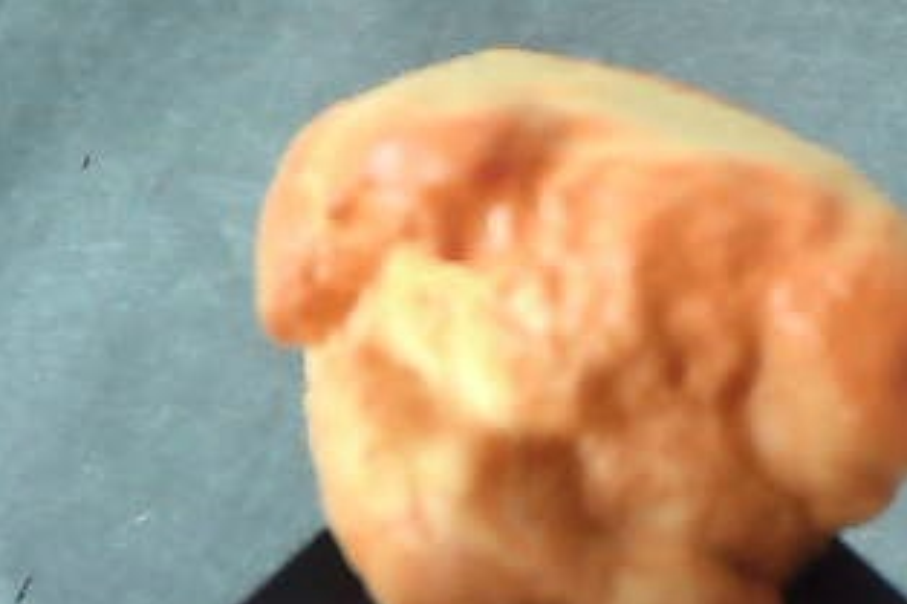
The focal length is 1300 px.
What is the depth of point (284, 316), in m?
0.09
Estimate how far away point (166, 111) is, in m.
0.49
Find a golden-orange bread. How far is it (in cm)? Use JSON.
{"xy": [631, 345], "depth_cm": 7.9}
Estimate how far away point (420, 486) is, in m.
0.08
